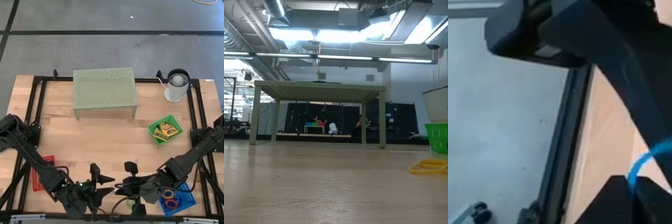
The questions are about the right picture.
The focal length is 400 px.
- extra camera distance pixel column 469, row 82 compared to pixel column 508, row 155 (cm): 26
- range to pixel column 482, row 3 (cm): 198
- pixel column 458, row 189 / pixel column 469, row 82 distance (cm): 48
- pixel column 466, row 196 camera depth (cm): 135
